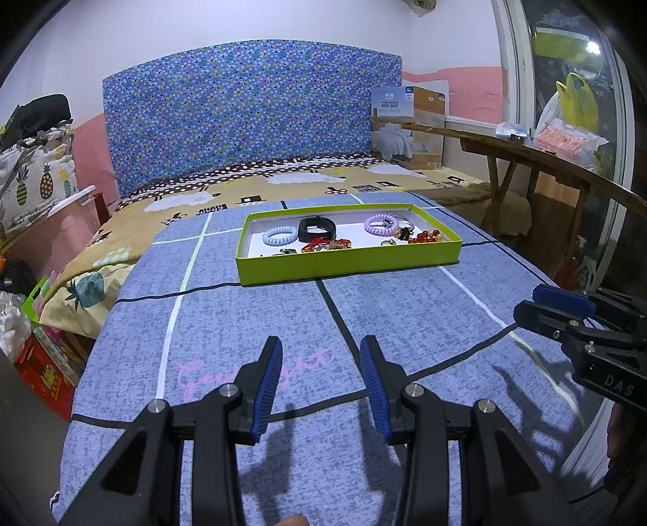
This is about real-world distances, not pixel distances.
measured distance the spot at pixel (499, 183) to the spot at pixel (197, 386)	121.3 cm
depth of the shallow lime-green tray located at (348, 263)	27.0 cm
the blue checked blanket located at (404, 316) distance to camera	22.2 cm
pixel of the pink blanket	no pink blanket visible
